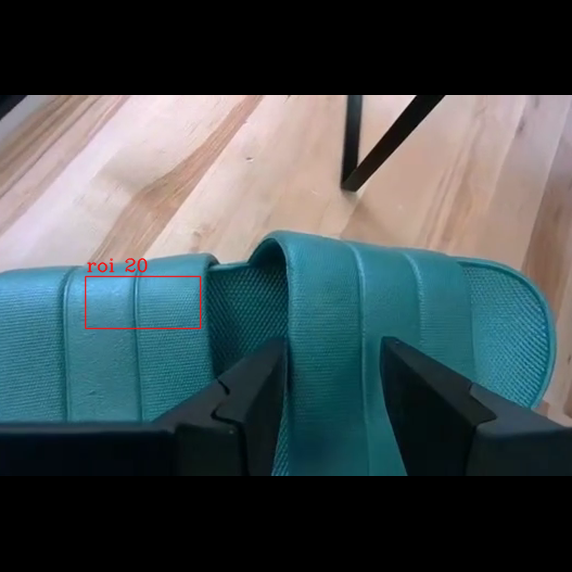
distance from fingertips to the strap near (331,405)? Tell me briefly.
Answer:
The straight-line distance between the gripper tips and the strap near (331,405) is 1.6 cm.
